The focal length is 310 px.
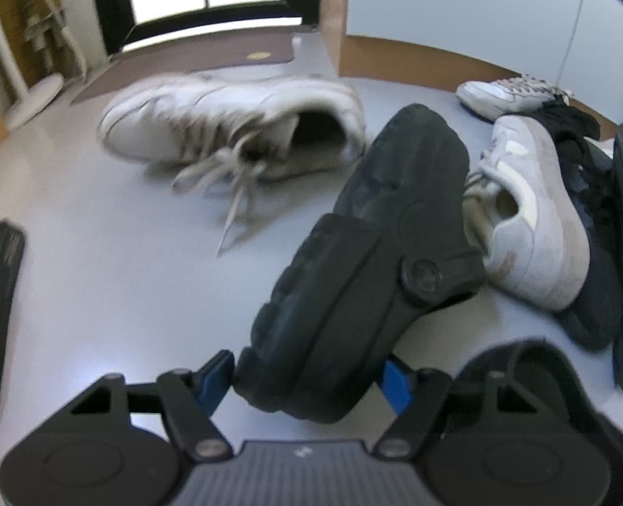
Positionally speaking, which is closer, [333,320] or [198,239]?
[333,320]

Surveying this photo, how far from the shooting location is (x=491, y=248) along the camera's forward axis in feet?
0.72

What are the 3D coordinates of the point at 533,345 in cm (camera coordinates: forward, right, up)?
(15.8, 14.4, -5.6)

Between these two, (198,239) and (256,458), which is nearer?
(256,458)

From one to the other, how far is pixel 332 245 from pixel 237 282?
0.453ft

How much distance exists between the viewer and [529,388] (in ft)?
0.51

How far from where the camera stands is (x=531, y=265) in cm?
19.8

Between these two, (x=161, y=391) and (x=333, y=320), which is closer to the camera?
(x=161, y=391)

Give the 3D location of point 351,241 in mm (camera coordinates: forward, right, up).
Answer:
(137, 18, 5)

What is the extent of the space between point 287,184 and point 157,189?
150 millimetres

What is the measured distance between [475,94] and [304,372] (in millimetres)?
562

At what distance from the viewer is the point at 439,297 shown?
13.7 cm

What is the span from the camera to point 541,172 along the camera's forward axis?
0.23 metres

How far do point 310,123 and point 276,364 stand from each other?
27.5 centimetres

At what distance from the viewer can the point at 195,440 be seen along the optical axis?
57 millimetres

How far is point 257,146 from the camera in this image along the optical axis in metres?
0.28

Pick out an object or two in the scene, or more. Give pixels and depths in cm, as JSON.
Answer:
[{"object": "black clog", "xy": [361, 255], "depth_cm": 13.5}]

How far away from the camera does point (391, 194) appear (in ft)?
0.55
